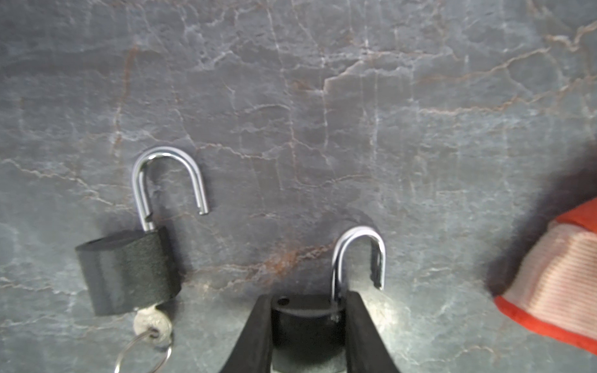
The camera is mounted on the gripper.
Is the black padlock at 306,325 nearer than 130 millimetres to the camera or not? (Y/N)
Y
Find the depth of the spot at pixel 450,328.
About 104 millimetres from the camera.
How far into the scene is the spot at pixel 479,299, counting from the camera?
Looks like 102 millimetres.
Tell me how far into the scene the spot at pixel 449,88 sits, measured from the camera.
It's roughly 90 millimetres from the lens.
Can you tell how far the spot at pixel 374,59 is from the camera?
88 millimetres.
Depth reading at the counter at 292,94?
That's 90 millimetres.
